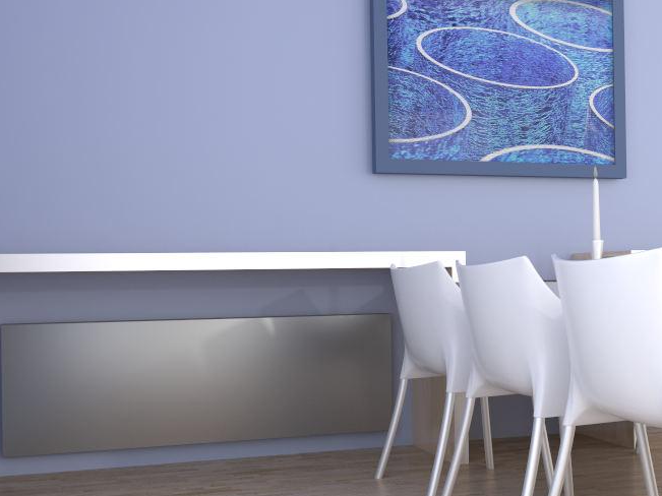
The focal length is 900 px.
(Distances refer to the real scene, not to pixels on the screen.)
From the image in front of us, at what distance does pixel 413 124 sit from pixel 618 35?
114 cm

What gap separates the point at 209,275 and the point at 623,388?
6.97 ft

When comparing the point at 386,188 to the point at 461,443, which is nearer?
the point at 461,443

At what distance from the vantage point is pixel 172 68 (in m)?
3.72

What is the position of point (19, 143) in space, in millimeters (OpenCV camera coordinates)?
(-1205, -403, 3543)

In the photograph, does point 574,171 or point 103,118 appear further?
point 574,171

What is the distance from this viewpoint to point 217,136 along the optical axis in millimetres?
3761

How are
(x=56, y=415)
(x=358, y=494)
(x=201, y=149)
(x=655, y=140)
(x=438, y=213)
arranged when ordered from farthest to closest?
(x=655, y=140) > (x=438, y=213) > (x=201, y=149) > (x=56, y=415) > (x=358, y=494)

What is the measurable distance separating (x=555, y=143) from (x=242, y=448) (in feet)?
6.43

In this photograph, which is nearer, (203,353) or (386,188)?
(203,353)

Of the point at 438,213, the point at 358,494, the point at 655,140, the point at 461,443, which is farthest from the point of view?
the point at 655,140

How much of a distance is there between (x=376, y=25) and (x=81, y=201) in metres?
1.44

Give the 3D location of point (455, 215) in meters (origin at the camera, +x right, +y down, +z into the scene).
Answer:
(0.56, -0.14, 4.05)

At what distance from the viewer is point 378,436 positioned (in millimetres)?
3913

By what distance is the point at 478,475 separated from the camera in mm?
3315

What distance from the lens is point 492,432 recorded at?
4.06 metres

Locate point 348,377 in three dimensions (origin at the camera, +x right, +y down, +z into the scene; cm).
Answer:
(7, 55, 380)

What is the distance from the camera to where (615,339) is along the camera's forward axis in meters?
1.93

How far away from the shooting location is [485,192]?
4096 millimetres

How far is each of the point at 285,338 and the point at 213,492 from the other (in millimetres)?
794

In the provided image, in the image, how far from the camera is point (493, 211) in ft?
13.5

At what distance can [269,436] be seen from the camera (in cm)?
369

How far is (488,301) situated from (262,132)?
1641 millimetres
